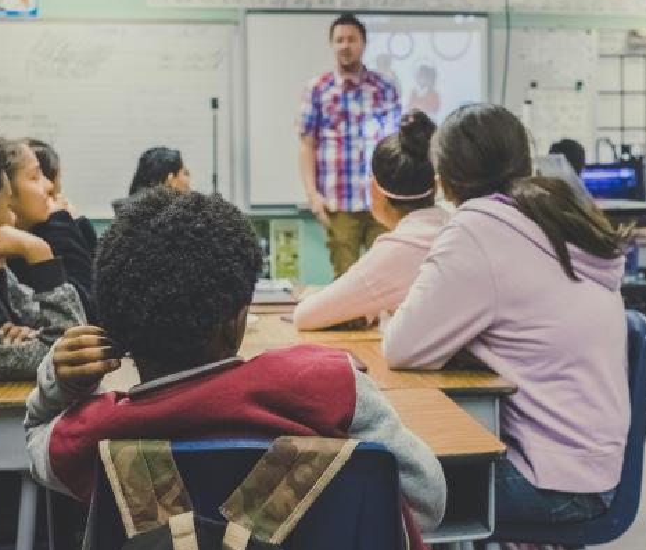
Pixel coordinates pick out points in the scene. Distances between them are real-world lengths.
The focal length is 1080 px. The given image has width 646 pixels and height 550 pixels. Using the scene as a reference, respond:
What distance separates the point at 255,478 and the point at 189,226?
0.27m

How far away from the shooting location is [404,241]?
250 centimetres

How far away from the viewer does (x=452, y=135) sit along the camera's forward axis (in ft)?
7.07

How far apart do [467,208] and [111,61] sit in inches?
172

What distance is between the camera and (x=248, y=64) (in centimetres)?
611

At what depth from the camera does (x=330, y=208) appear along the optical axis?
209 inches

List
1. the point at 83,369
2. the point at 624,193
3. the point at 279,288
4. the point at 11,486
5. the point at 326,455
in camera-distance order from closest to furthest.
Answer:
the point at 326,455, the point at 83,369, the point at 11,486, the point at 279,288, the point at 624,193

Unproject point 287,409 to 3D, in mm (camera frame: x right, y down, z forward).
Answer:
(-35, 135, 1088)

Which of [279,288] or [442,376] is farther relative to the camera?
[279,288]

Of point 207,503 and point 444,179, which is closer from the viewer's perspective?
point 207,503

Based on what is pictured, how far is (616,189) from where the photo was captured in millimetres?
4923

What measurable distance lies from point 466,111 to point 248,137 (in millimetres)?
4056

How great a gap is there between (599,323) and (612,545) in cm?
137

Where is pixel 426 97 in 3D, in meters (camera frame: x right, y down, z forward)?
(0.60, -1.03, 6.27)

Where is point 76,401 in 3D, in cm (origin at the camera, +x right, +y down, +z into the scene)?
(-28, 15, 126)

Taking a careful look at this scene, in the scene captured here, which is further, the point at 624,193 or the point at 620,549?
the point at 624,193

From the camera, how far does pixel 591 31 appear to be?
21.2 feet

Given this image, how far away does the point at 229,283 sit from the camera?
3.69 feet

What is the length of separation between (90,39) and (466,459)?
5.03 metres

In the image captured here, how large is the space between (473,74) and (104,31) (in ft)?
6.92

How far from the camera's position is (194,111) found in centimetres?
610

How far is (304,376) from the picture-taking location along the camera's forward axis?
110 centimetres

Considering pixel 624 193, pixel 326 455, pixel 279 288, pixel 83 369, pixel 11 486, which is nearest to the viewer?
pixel 326 455
